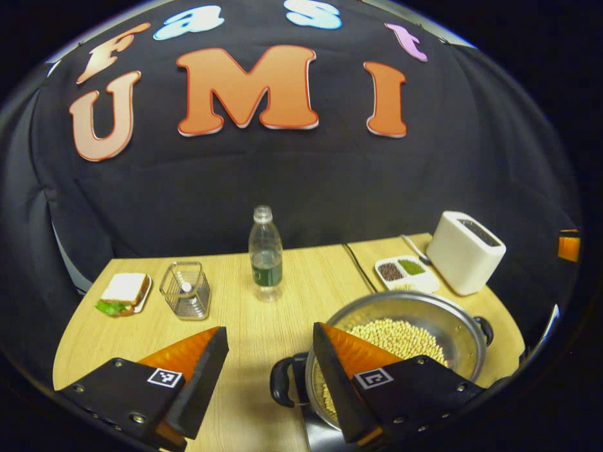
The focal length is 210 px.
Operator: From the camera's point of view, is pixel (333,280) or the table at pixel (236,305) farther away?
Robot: pixel (333,280)
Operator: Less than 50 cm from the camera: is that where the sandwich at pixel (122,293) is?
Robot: yes
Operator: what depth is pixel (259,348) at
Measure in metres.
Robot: roughly 0.284 m
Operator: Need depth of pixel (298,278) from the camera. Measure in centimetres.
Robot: roughly 44.5 cm
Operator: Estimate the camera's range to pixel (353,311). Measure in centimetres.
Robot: roughly 24.9 cm
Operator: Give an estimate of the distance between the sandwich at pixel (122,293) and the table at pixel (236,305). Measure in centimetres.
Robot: roughly 25.0 cm
